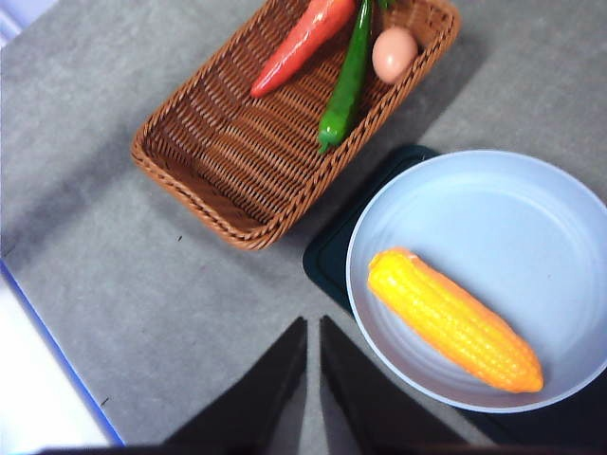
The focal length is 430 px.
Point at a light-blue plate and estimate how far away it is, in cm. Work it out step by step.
Pixel: (500, 222)
Edge pixels: (476, 151), (476, 409)
Size in the image = 409 - 151 = 258 px
Physical size: about 19.7 cm
Depth = focal length * physical size / size in the image = 430 * 19.7 / 258 = 32.8 cm
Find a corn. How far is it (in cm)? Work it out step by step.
Pixel: (458, 326)
Edge pixels: (437, 349), (475, 299)
Size in the image = sqrt((475 - 437)^2 + (349 - 299)^2) = 63 px
Physical size: about 4.4 cm
Depth = focal length * physical size / size in the image = 430 * 4.4 / 63 = 30.0 cm
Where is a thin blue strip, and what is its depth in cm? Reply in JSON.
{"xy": [28, 307], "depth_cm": 43.8}
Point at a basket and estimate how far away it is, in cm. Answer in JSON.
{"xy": [234, 155], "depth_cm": 43.8}
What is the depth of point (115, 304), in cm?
41.6
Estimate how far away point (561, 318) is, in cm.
31.1
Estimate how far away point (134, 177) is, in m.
0.477
